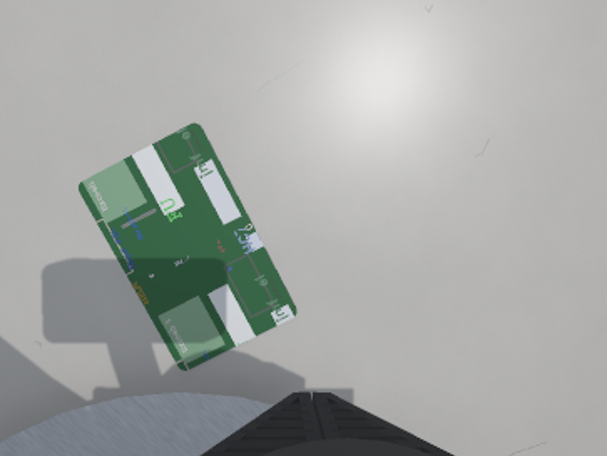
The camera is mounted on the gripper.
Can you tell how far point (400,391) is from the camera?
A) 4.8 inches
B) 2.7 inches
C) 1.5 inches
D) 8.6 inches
D
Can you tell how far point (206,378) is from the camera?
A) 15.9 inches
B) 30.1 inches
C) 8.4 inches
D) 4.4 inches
C
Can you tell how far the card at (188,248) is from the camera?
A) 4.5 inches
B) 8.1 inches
B
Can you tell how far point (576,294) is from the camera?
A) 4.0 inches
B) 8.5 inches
B
